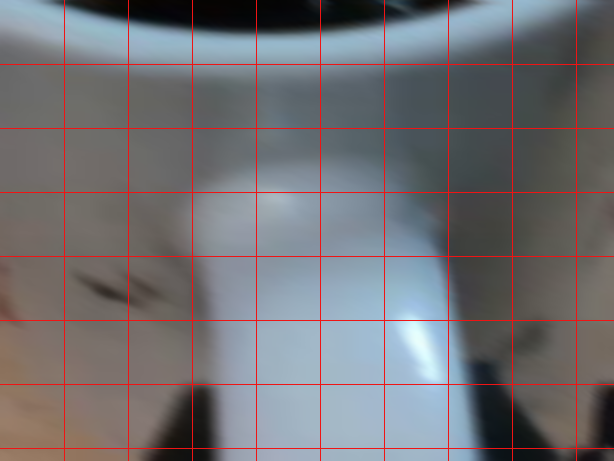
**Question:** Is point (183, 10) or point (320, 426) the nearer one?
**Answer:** point (320, 426)

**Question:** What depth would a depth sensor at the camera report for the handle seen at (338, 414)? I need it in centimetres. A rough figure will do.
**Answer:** 9

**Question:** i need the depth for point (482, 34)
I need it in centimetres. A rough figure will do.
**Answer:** 9

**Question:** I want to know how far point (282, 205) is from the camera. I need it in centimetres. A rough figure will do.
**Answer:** 10

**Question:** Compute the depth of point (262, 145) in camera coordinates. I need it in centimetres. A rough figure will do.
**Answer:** 9

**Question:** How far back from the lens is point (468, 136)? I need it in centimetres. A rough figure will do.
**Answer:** 10

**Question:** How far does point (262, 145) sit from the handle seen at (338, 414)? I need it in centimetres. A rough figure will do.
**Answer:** 2

